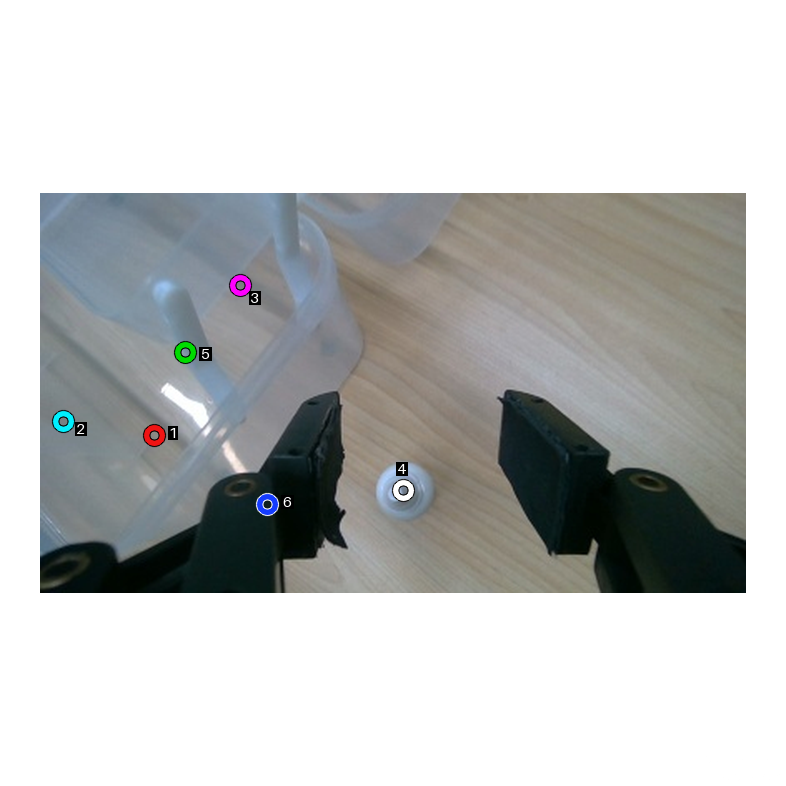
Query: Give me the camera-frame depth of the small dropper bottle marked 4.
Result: It's about 0.166 meters away.
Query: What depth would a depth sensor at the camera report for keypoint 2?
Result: Roughly 0.283 meters from the viewpoint.
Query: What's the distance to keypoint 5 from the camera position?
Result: Approximately 0.138 meters.
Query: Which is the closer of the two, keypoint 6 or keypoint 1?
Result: Keypoint 6 is in front.
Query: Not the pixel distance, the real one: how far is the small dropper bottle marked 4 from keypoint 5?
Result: Close to 0.107 meters.
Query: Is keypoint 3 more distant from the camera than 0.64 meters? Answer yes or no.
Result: No
